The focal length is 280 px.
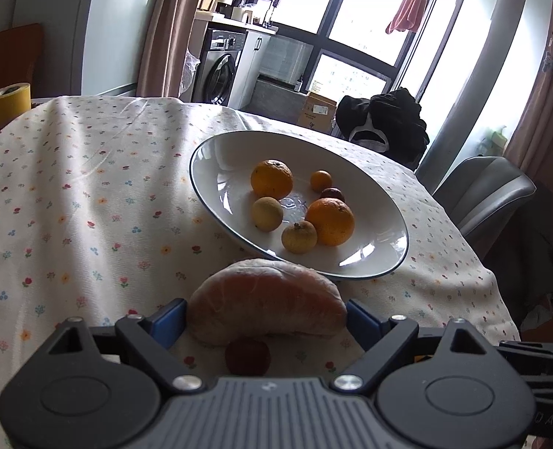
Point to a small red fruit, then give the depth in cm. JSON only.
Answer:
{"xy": [248, 356], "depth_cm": 13.2}

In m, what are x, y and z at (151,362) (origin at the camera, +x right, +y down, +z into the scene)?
(-0.034, 0.038, 0.063)

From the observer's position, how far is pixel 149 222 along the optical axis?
0.659 ft

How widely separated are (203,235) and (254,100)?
279.4 cm

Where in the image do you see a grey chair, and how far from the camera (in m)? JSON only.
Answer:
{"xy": [486, 190], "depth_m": 0.902}

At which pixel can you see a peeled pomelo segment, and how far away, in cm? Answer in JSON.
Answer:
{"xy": [268, 305], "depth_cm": 14.1}

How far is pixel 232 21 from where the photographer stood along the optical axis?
1.371 meters

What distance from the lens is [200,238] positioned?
20.5cm

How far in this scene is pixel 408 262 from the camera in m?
0.276

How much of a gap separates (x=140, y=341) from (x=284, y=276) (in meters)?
0.087

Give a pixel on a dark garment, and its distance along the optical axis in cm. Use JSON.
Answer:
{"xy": [386, 116], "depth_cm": 108.1}

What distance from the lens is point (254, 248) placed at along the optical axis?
0.163 m

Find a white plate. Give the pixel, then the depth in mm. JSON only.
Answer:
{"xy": [235, 153], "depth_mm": 274}

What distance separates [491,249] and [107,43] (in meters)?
1.836

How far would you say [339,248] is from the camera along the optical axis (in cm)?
24.3

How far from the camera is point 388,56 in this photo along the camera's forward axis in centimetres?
219.3

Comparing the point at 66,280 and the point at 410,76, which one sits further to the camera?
the point at 410,76

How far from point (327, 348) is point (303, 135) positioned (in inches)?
14.71

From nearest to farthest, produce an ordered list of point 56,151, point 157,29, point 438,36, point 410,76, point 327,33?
point 56,151, point 157,29, point 438,36, point 410,76, point 327,33

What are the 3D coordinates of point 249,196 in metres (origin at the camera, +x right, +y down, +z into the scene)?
(-0.025, -0.026, 0.257)

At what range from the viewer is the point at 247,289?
0.460 ft

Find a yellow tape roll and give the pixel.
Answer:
[9, 101]

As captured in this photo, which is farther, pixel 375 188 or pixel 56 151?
pixel 375 188
